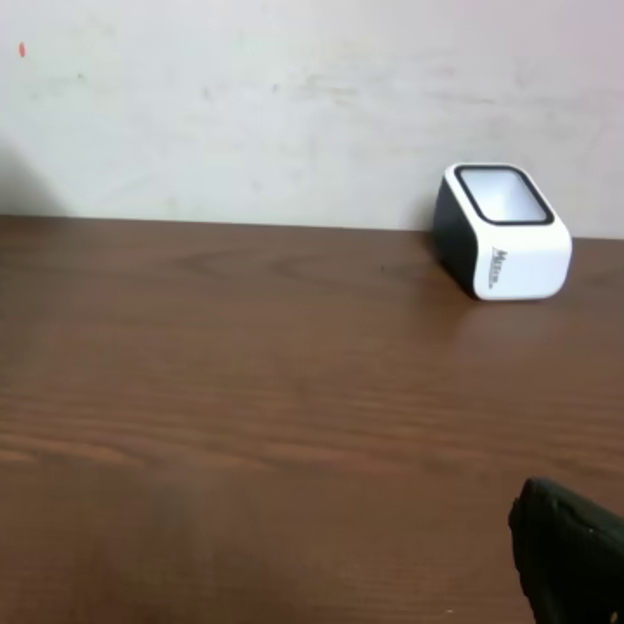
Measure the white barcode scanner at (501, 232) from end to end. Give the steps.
Actual size ≈ 11.3 cm
Edges: (434, 232), (567, 232)
Size in pixels = 567 - 434 = 133 px
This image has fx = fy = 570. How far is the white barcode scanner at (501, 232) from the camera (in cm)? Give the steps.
Distance = focal length * actual size / size in pixels = 570 * 11.3 / 133 = 48.4 cm
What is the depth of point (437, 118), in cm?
56.1
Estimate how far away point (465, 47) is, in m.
0.527
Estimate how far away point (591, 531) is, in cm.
7.4
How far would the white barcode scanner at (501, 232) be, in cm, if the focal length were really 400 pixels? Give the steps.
Distance = focal length * actual size / size in pixels = 400 * 11.3 / 133 = 34.0 cm
